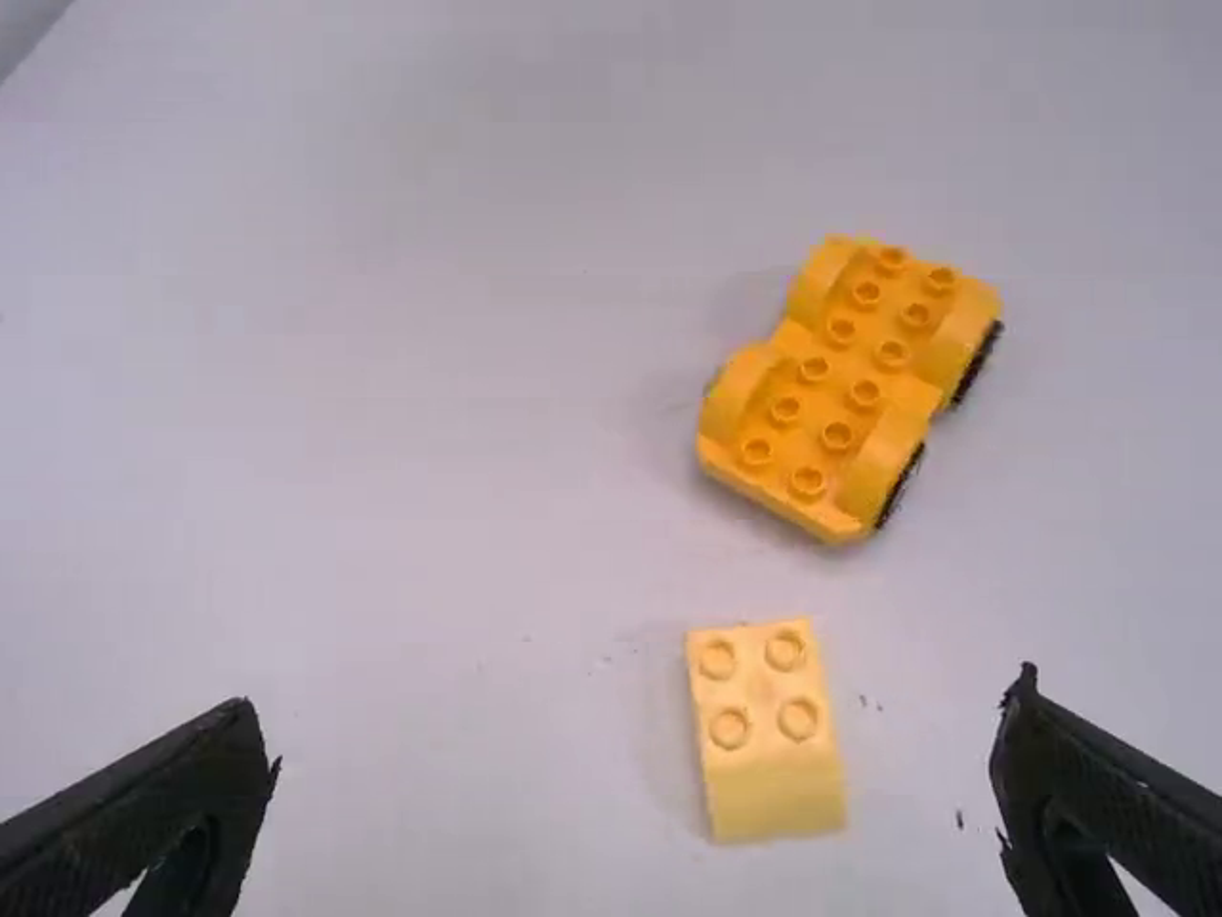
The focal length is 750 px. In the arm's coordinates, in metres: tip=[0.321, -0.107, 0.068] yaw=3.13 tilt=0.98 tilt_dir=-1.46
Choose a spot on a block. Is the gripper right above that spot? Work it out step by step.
Block: pixel (766, 736)
Spot straight below the gripper: (705, 804)
Error right in the image ≈ 0.016 m
Error up in the image ≈ 0.013 m
Image right, in the arm's axes = (cos(yaw), sin(yaw)) = (cos(3.13), sin(3.13)) = (-1.000, 0.012)
Image up, in the arm's axes = (-sin(yaw), cos(yaw)) = (-0.012, -1.000)
Move = error right * image right + error up * image up = 0.016 * (-1.000, 0.012) + 0.013 * (-0.012, -1.000) = (-0.016, -0.013) m
Target = tip + move = (0.321, -0.107) + (-0.016, -0.013) = (0.305, -0.120) m
Length of the move = sqrt((-0.016)^2 + (-0.013)^2) = 0.021 m
Lined up (within 0.02 m)? 0.021 >= 0.02, so no
